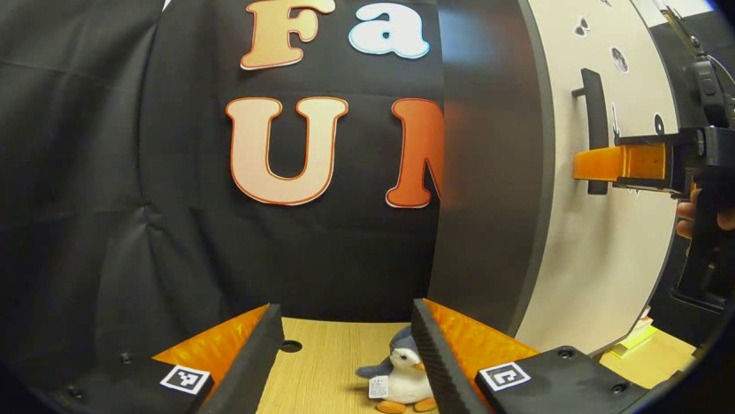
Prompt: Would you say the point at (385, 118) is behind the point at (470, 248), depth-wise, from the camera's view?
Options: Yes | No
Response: Yes

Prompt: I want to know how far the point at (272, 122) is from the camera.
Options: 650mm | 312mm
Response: 650mm

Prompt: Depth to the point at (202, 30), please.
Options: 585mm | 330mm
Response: 585mm

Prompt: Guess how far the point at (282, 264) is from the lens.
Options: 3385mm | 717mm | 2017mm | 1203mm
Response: 717mm

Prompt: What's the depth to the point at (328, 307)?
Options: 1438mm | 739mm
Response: 739mm

